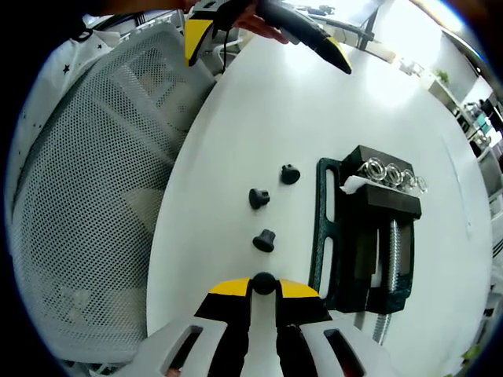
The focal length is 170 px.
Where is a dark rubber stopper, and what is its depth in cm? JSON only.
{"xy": [264, 241], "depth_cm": 12.7}
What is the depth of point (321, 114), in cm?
19.6
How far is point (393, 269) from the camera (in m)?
0.096
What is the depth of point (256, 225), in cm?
14.6
